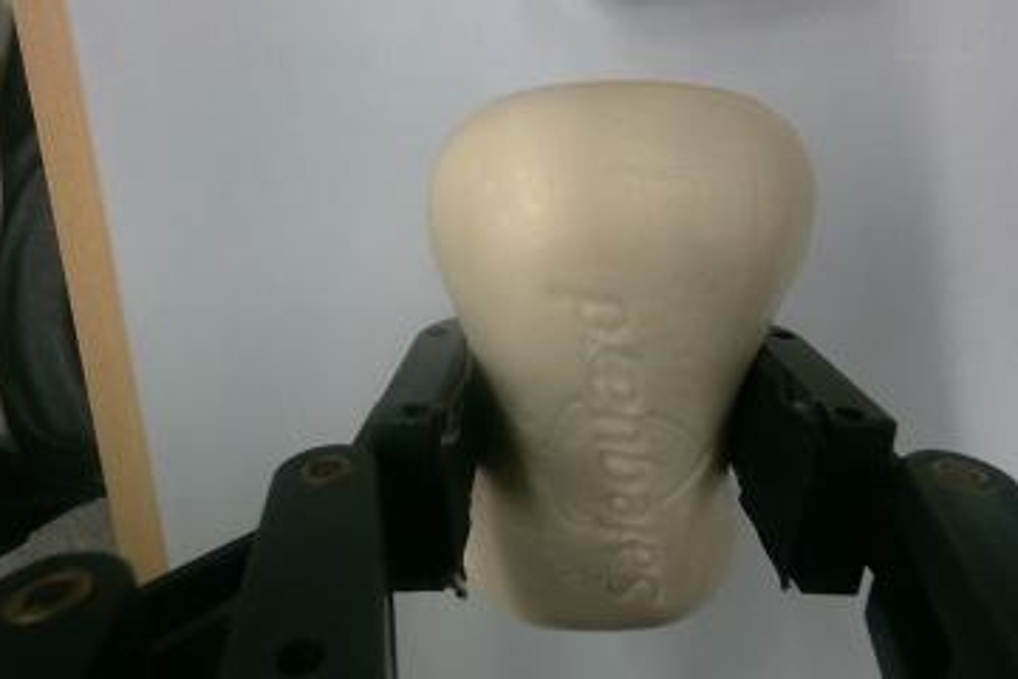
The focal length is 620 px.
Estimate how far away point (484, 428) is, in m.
0.086
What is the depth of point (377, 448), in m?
0.071
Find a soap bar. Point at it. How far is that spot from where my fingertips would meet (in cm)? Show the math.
Where the fingertips would meet: at (590, 374), depth ≈ 11.2 cm
Soap bar: at (623, 190), depth ≈ 6.8 cm
Ahead = object depth - fingertip depth = 6.8 - 11.2 = -4.4 cm
Right of the fingertips ≈ 0.0 cm
Down from the fingertips ≈ -2.3 cm
Distance = sqrt(ahead^2 + right^2 + down^2) = sqrt((-4.4)^2 + 0.0^2 + (-2.3)^2) = 5.0 cm
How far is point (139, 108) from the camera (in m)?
0.199
